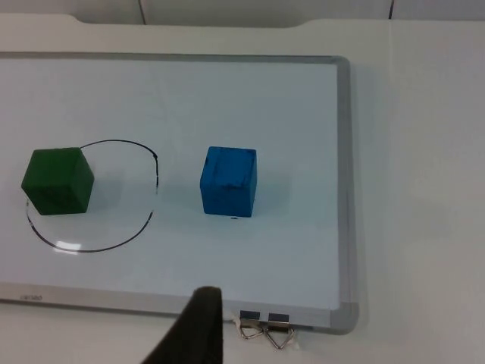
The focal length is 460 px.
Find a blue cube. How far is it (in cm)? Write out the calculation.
Location: (228, 182)
Edges: (226, 215), (230, 148)
Apparent size = sqrt((230 - 226)^2 + (215 - 148)^2) = 67 px
Real size: about 6.7 cm
Depth = focal length * real size / apparent size = 460 * 6.7 / 67 = 46.0 cm
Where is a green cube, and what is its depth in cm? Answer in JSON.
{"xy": [57, 180], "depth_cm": 44.5}
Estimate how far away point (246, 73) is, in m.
0.615
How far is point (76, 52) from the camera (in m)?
0.676
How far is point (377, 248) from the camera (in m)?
0.436
